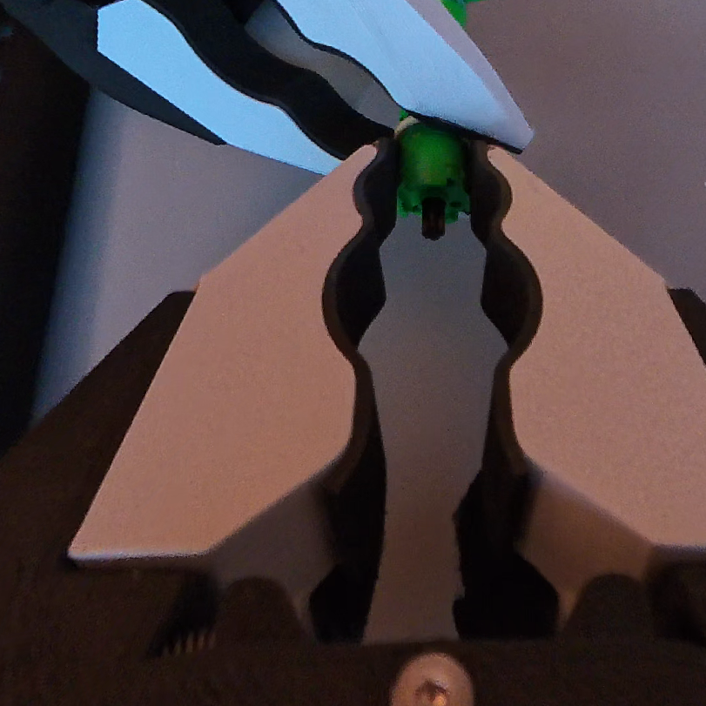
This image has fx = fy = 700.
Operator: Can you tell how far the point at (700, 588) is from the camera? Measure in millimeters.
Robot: Close to 63 millimeters.
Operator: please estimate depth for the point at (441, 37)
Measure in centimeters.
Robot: About 12.6 centimeters from the camera.
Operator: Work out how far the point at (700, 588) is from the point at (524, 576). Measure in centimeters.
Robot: roughly 11.4 centimeters
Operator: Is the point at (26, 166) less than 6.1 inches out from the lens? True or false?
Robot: False
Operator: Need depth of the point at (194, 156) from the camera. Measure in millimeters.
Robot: Close to 246 millimeters.
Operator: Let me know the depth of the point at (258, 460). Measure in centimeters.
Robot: Looks like 7.8 centimeters.
